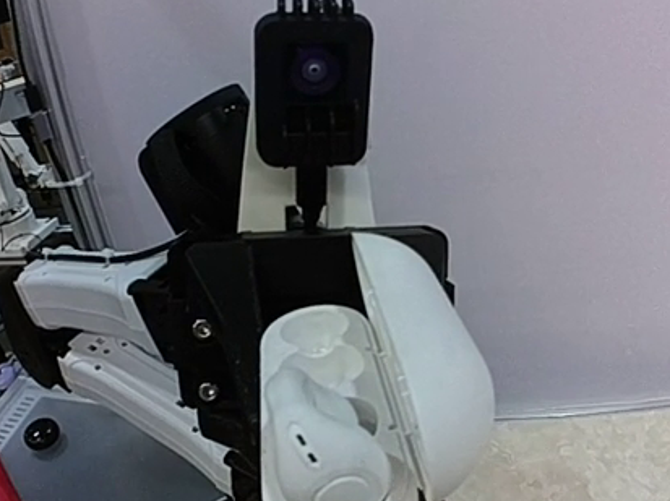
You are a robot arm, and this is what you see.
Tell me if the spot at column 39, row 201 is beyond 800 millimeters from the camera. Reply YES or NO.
YES.

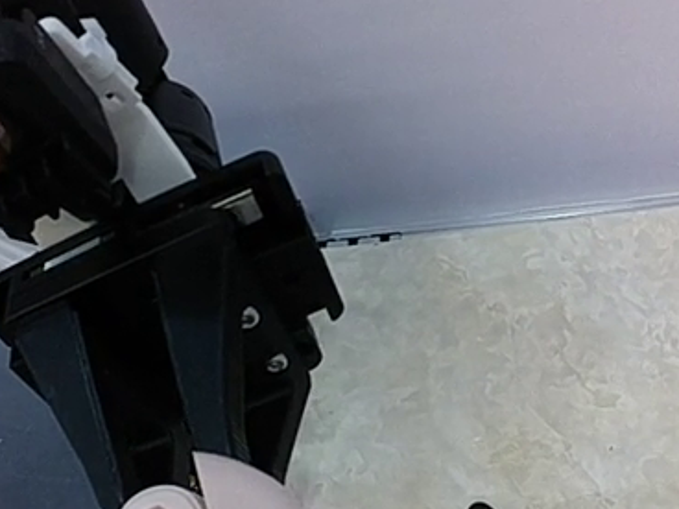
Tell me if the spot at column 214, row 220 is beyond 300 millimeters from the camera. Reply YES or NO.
NO.

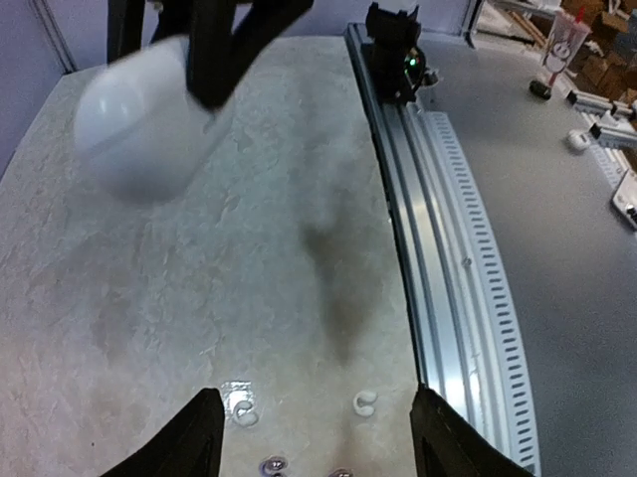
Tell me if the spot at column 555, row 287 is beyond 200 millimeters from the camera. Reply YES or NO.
YES.

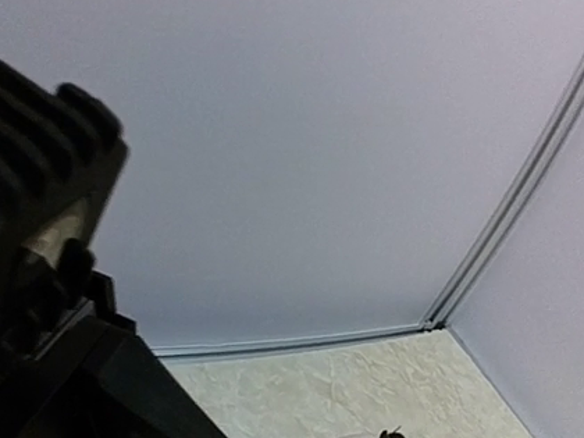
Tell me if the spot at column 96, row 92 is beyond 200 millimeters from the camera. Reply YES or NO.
YES.

